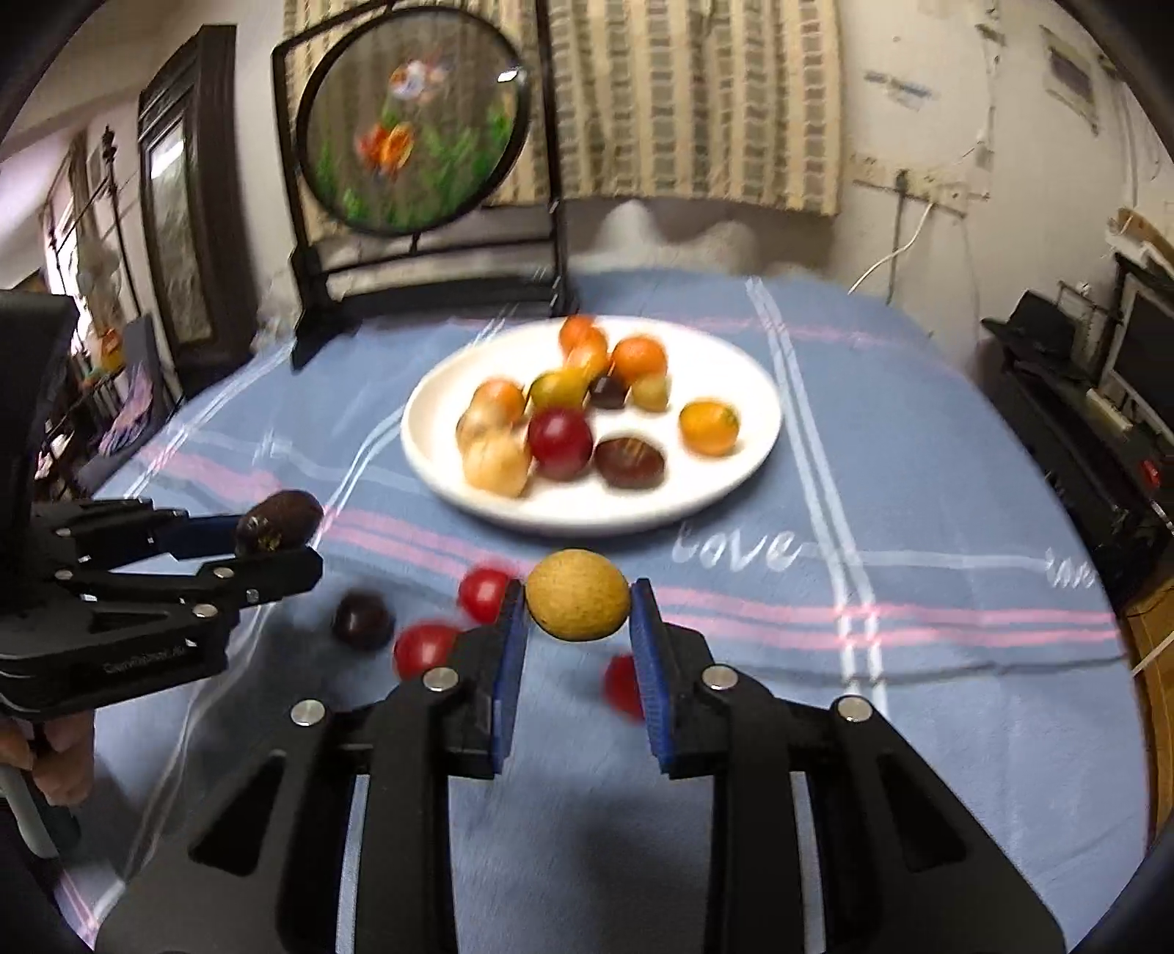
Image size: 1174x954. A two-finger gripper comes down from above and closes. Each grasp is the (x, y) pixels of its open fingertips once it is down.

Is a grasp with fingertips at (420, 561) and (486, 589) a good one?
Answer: No

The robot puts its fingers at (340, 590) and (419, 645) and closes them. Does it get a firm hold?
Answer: Yes

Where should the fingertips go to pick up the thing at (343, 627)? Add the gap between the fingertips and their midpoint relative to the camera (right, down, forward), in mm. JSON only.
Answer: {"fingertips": [[329, 660], [404, 595]], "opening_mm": 52, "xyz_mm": [-105, 73, 194]}

